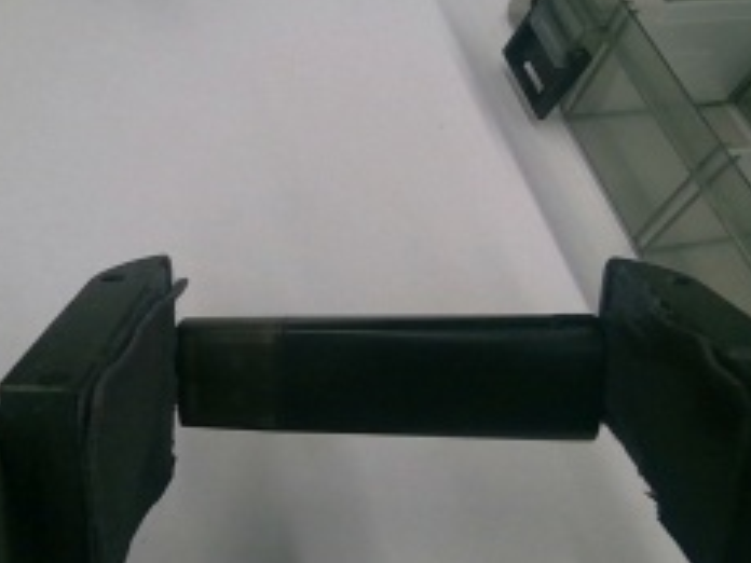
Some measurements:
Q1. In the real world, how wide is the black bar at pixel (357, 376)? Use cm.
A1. 1.4

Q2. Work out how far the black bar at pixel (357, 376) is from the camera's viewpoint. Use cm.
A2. 8.7

